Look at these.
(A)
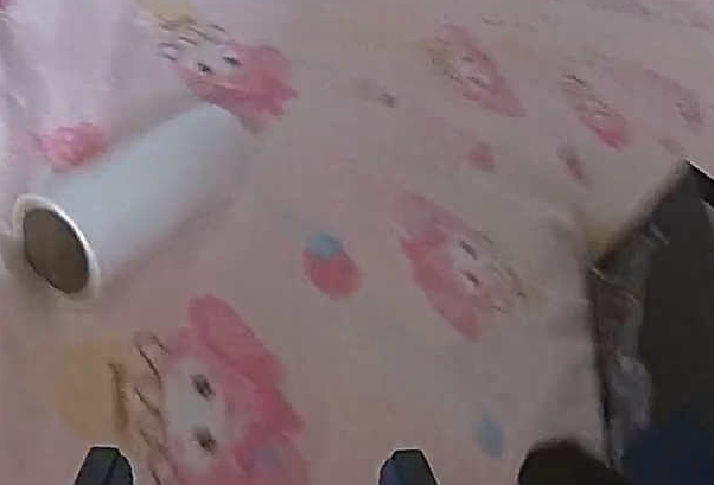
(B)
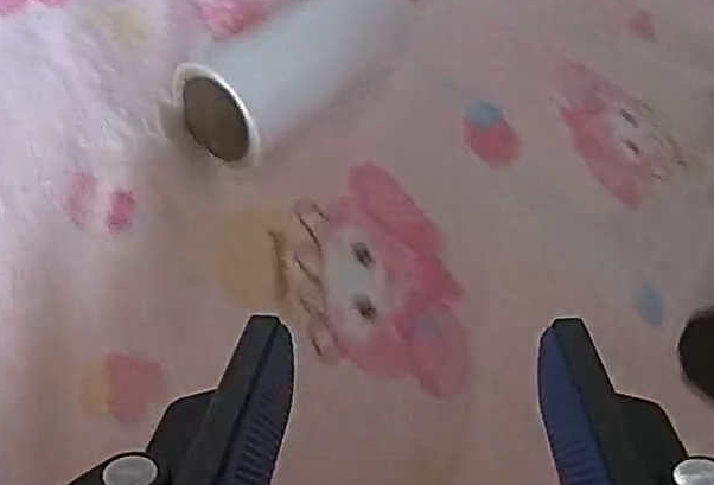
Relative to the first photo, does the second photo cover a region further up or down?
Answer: down
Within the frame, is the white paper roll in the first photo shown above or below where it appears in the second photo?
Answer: below
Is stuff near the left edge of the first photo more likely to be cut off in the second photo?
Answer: no
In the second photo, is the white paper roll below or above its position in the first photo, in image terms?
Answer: above
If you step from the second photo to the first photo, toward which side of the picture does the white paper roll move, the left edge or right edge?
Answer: left edge
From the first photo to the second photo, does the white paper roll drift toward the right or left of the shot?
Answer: right
